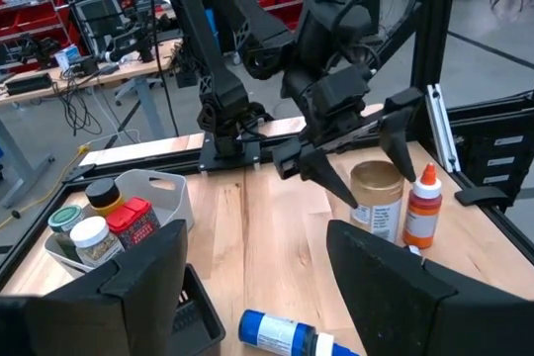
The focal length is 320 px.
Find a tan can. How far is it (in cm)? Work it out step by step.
Location: (376, 176)
Edge pixels: (358, 201), (400, 201)
Size in pixels = 400 - 358 = 42 px
Actual size ≈ 4.7 cm
Depth = focal length * actual size / size in pixels = 320 * 4.7 / 42 = 35.8 cm
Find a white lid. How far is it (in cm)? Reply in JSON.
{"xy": [90, 231], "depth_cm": 39.1}
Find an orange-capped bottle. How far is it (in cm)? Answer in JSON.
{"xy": [423, 202], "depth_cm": 37.1}
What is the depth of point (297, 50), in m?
0.403
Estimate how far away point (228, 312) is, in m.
0.391
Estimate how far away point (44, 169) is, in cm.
282.5
